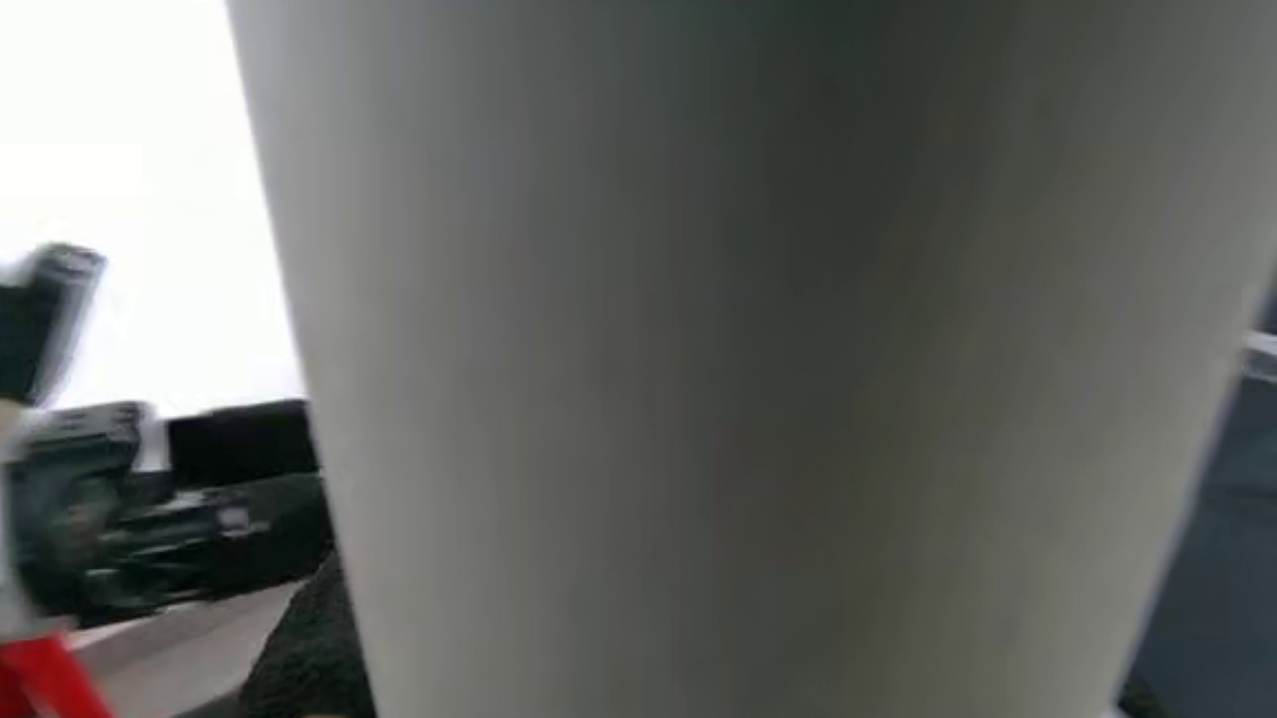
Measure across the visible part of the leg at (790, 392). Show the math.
Actual size ≈ 5.4 cm
Endpoints: (311, 392), (1229, 392)
Apparent size = 1229 - 311 = 918 px
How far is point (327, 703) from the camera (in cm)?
6.6
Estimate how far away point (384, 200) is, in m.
0.047
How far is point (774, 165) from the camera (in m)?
0.041
